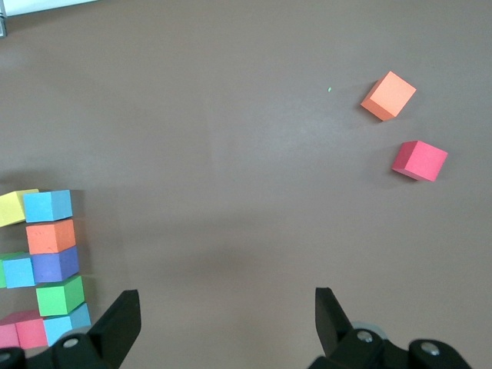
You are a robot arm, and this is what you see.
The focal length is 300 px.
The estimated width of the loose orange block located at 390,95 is 2.6 in.
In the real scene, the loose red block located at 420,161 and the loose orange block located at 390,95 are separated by 5.4 in, point to point.
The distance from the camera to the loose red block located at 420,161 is 22.0 in.
